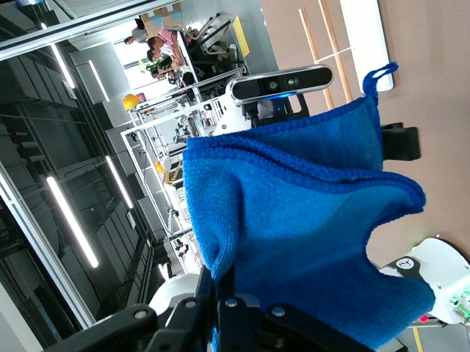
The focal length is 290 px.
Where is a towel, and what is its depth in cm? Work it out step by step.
Position in the image: (294, 220)
Opposite edges: (198, 246), (425, 196)
Apparent size = sqrt((425 - 198)^2 + (246 - 196)^2) = 232 px
Actual size: about 13.4 cm
Distance from the camera = focal length * actual size / apparent size = 290 * 13.4 / 232 = 16.8 cm
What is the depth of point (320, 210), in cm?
15.3
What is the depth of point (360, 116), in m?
0.166
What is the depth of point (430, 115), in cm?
54.8
